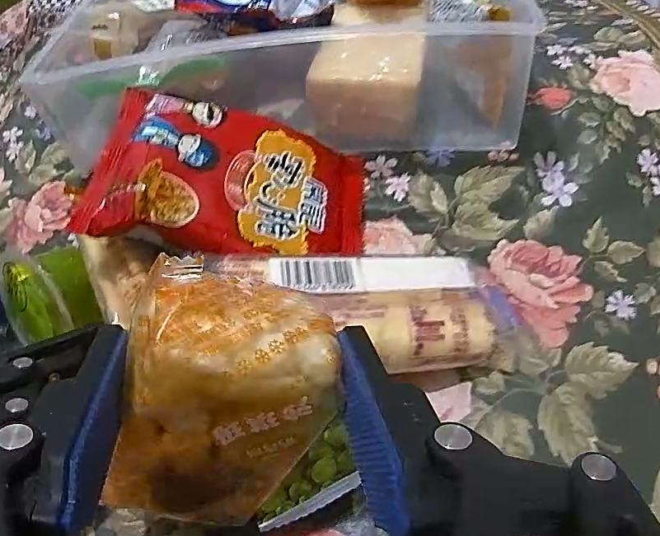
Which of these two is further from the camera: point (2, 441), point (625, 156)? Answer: I'd go with point (625, 156).
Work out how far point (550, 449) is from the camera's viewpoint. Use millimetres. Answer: About 157 mm.
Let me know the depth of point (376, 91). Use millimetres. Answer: Close to 219 mm.
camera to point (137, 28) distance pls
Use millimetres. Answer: It's roughly 244 mm from the lens.
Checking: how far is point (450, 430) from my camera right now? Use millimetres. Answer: The camera is 86 mm from point (450, 430).
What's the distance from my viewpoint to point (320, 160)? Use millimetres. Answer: Close to 230 mm.
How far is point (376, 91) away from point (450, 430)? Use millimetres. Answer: Roughly 170 mm.
